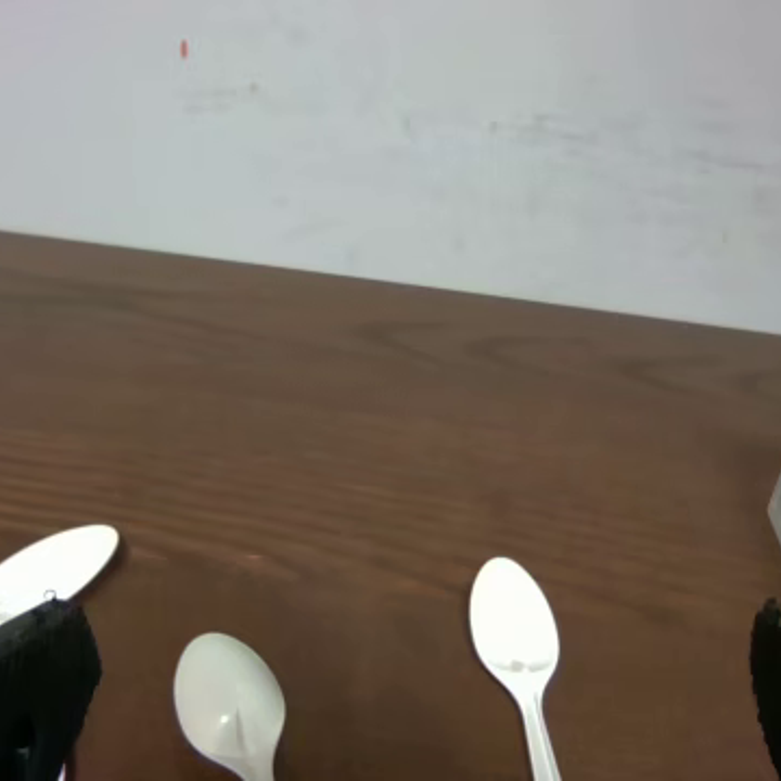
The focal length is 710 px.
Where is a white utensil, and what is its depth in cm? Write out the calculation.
Pixel: (228, 701)
Opposite edges: (173, 695), (282, 716)
Apparent size = sqrt((282 - 173)^2 + (716 - 695)^2) = 111 px
Physical size: about 4.1 cm
Distance from the camera = focal length * physical size / apparent size = 710 * 4.1 / 111 = 26.2 cm
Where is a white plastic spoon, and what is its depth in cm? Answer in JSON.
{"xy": [59, 562], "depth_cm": 29.5}
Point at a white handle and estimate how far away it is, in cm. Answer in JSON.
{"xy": [532, 703], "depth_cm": 27.6}
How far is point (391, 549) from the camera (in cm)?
34.3
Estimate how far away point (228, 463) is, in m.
0.381
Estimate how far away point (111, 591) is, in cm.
30.0
